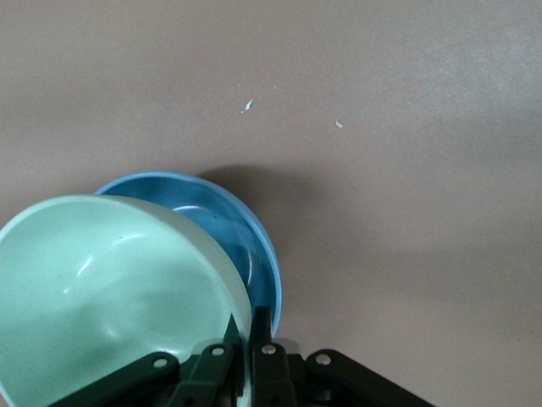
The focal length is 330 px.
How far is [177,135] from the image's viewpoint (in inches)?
8.71

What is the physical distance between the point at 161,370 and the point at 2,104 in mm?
249

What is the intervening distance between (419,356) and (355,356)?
43mm

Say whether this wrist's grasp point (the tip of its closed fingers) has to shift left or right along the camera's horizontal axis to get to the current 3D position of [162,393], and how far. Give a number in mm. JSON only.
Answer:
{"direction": "left", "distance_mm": 25}

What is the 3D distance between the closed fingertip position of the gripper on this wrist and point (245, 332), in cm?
3.2

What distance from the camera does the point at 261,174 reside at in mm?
216

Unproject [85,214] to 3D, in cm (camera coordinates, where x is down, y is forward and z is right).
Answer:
(0.5, 15.3, -8.8)

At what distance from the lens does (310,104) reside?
0.202 metres

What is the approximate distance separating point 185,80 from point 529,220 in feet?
0.749

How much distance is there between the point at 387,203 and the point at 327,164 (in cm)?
4.5

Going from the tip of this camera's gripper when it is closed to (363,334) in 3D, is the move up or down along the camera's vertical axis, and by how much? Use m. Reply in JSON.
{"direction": "down", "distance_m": 0.030}

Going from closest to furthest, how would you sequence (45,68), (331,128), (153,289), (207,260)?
(207,260) → (153,289) → (331,128) → (45,68)

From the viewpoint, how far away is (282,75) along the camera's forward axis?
0.201 metres

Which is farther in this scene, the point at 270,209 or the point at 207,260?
the point at 270,209

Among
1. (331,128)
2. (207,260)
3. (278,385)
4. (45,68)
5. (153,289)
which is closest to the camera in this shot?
(278,385)

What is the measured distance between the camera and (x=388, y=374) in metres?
0.227

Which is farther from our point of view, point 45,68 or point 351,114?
point 45,68

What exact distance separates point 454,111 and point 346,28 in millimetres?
79

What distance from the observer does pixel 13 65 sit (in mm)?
233

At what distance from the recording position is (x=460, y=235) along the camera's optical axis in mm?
201

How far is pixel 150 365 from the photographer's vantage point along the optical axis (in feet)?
0.351

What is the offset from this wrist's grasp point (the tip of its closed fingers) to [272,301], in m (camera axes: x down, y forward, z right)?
(0.000, 0.038, 0.010)

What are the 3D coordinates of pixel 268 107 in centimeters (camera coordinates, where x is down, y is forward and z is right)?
(-6.2, 20.7, -0.3)

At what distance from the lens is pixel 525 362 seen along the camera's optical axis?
209mm

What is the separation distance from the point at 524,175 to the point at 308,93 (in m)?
0.135

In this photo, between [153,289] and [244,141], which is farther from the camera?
[244,141]

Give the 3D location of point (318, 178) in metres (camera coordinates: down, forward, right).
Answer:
(-0.017, 0.210, 0.029)
